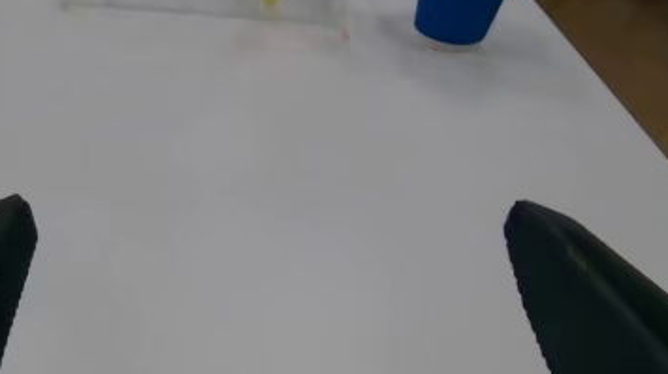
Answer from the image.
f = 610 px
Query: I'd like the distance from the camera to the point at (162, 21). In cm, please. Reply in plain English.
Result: Relative to the camera, the point at (162, 21) sits at a depth of 49.7cm.
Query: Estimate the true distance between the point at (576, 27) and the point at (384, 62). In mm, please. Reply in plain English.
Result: The direct distance between the point at (576, 27) and the point at (384, 62) works out to 2341mm.
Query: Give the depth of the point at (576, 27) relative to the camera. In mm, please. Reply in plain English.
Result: The camera is separated from the point at (576, 27) by 2606mm.
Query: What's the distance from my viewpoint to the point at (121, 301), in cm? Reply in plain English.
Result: The range from the camera to the point at (121, 301) is 26.6cm.
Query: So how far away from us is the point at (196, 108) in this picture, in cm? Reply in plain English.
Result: Seen from the camera, the point at (196, 108) lies at a depth of 40.4cm.
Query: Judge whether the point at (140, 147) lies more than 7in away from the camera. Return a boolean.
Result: True
